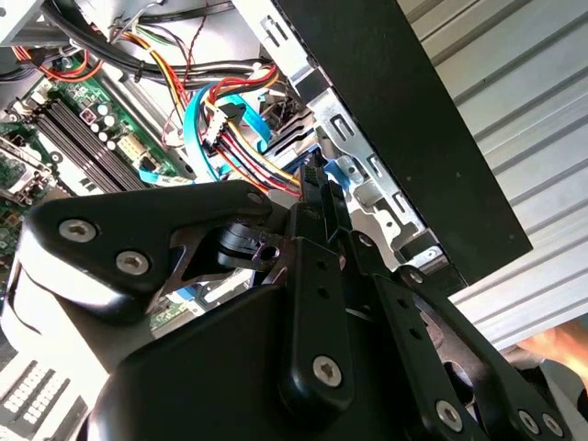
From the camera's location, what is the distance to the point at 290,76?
0.493ft

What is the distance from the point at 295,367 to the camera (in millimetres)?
63

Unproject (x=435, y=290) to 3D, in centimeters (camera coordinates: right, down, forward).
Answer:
(4.7, 2.4, 12.0)

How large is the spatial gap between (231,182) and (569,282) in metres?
0.433

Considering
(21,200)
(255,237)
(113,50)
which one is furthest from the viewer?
(21,200)

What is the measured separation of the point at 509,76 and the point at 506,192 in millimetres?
108

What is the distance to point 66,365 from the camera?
0.234 feet

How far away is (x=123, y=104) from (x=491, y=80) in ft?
1.040

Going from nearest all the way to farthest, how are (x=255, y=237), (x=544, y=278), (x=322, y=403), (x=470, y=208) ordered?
(x=322, y=403) → (x=255, y=237) → (x=470, y=208) → (x=544, y=278)

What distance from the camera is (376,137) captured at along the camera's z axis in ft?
0.504

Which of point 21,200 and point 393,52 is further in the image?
point 21,200

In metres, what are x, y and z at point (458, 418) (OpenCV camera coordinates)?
(0.031, 0.038, 0.068)

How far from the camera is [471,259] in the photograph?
0.178 metres

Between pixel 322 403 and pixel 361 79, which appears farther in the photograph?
pixel 361 79

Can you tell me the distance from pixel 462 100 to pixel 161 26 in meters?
0.260

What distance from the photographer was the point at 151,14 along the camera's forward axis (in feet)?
0.943

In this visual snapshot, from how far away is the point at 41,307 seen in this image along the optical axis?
2.83 inches

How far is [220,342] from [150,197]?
4.3cm

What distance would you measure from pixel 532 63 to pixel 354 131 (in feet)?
0.791

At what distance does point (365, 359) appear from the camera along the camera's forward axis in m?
0.081

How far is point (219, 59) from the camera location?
0.987ft

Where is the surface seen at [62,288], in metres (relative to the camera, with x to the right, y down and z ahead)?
(-0.044, 0.013, 0.068)

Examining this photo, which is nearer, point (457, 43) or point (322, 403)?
point (322, 403)
